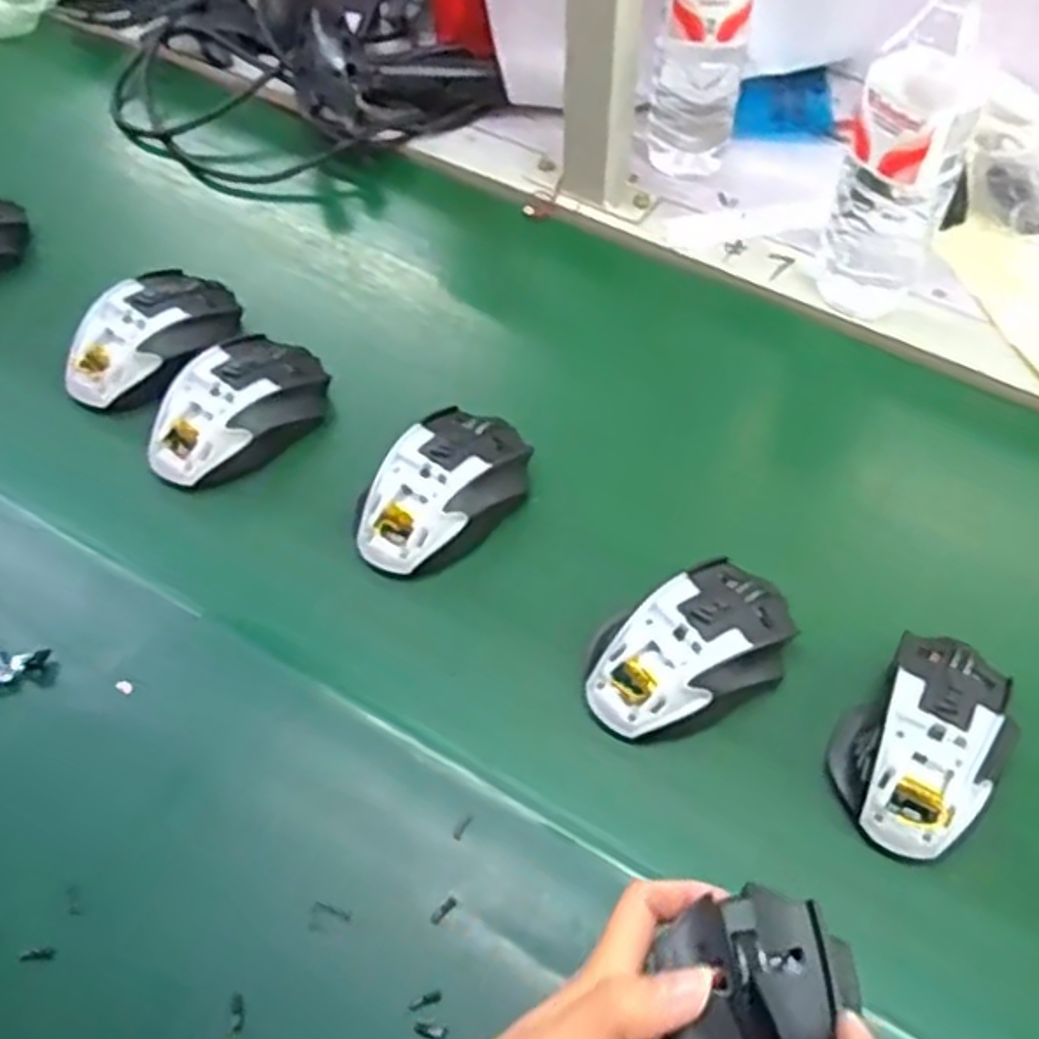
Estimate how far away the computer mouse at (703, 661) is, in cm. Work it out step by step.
Opposite edges: (586, 708), (783, 596)
Real size ≈ 11.5 cm
Apparent size = sqrt((783 - 586)^2 + (708 - 596)^2) = 227 px
Focal length ≈ 1010 px
Distance = focal length * real size / apparent size = 1010 * 11.5 / 227 = 51.2 cm
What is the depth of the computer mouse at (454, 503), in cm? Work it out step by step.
Opposite edges: (366, 563), (510, 425)
Real size ≈ 11.5 cm
Apparent size = sqrt((510 - 366)^2 + (563 - 425)^2) = 199 px
Distance = focal length * real size / apparent size = 1010 * 11.5 / 199 = 58.4 cm
